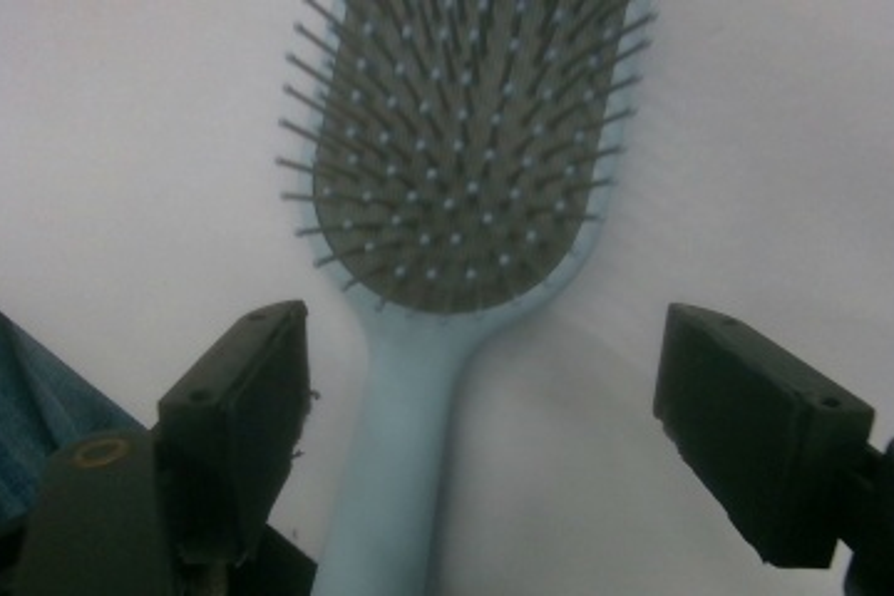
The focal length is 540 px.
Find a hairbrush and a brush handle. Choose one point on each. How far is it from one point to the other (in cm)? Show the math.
Hairbrush: at (468, 105), depth ≈ 12.0 cm
Brush handle: at (378, 542), depth ≈ 13.0 cm
Offset in the image plane ≈ 10.4 cm
Depth offset = 13.0 − 12.0 = 1.0 cm
Straight-line distance = √(offset in the image plane² + depth offset²) = √(10.4² + 1.0²) = 10.4 cm
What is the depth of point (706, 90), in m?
0.132
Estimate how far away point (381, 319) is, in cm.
13.1
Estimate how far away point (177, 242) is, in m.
0.146
